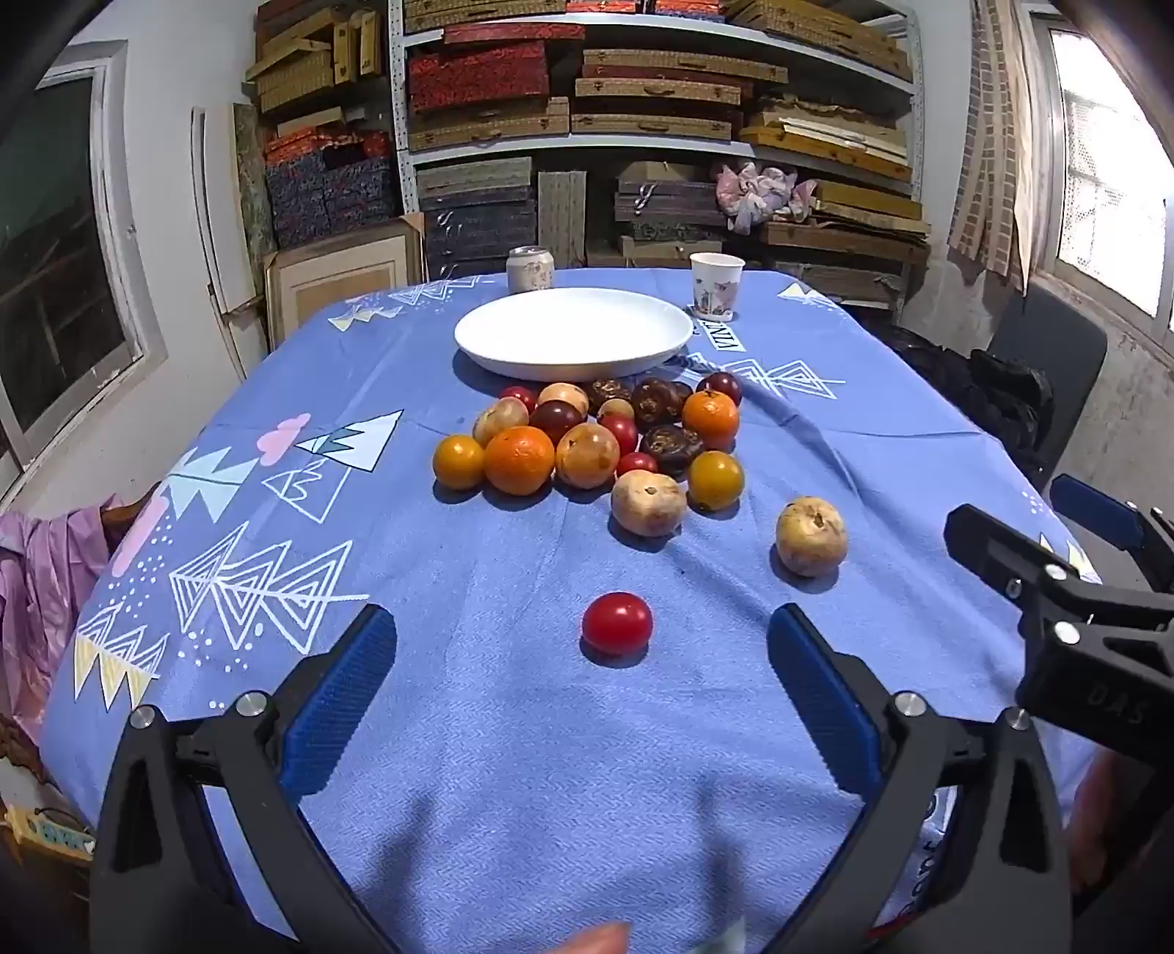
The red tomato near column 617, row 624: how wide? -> 33 mm.
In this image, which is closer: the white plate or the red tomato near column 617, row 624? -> The red tomato.
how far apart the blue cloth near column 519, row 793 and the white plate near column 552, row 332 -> 473 mm.
